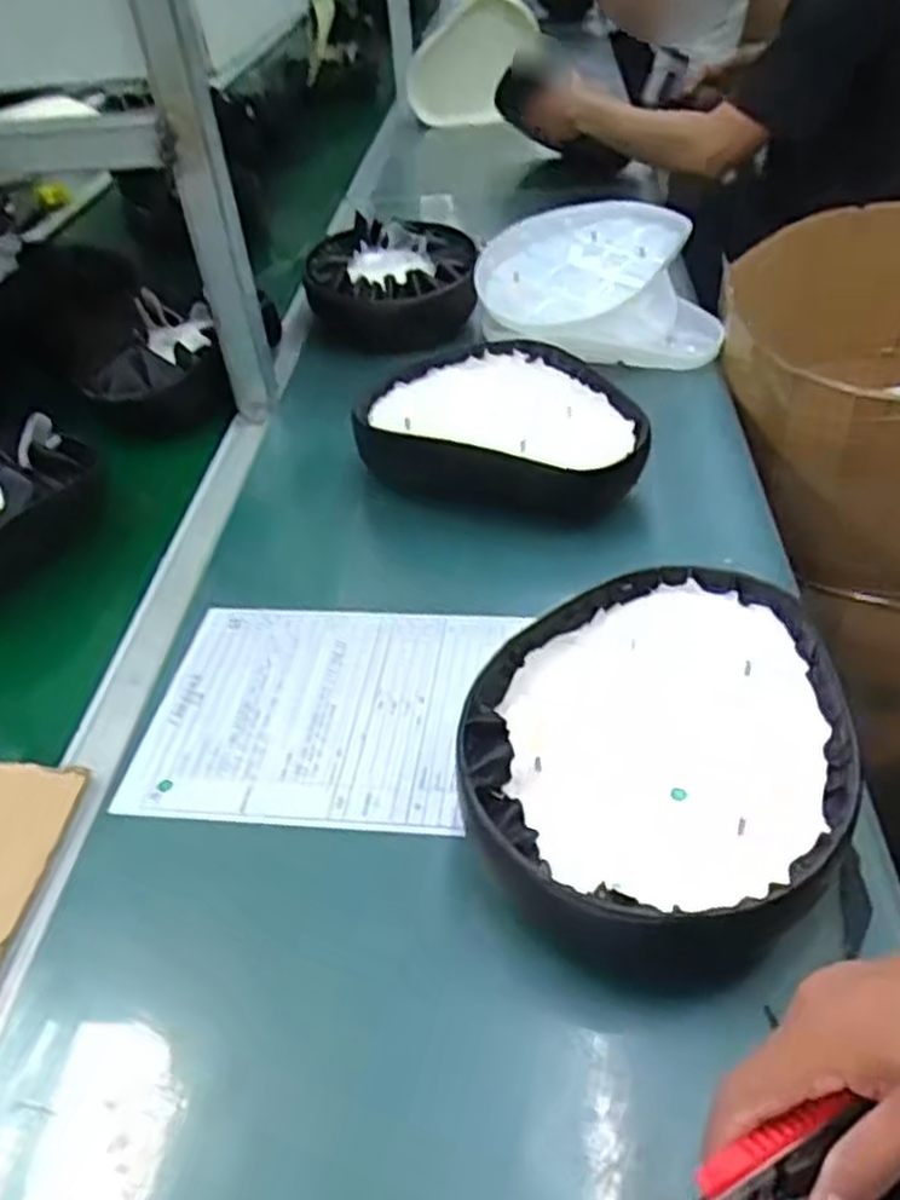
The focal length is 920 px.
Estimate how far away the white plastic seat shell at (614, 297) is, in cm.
107.7
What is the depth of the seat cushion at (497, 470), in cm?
88.2
